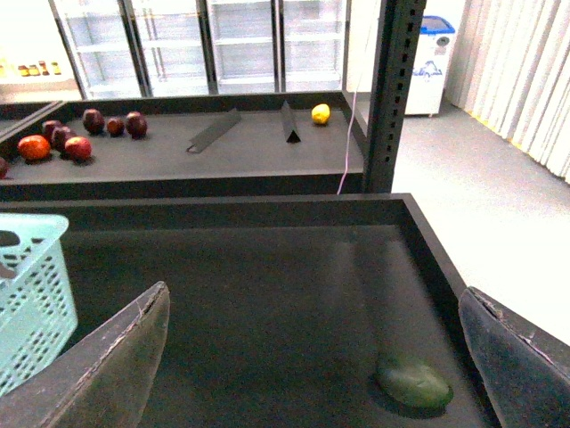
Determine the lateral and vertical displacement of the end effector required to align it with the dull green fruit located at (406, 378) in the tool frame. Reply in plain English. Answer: In gripper coordinates, pointing the fingers straight at the dull green fruit located at (406, 378) calls for a shift of 0.149 metres right and 0.341 metres down.
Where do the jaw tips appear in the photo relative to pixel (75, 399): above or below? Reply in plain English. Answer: In the photo, the jaw tips are above pixel (75, 399).
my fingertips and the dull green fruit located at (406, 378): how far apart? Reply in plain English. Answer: From the fingertips, the distance to the dull green fruit located at (406, 378) comes to 0.431 metres.
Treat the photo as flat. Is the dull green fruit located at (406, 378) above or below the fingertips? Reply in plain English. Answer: The dull green fruit located at (406, 378) appears below the fingertips in the photo.
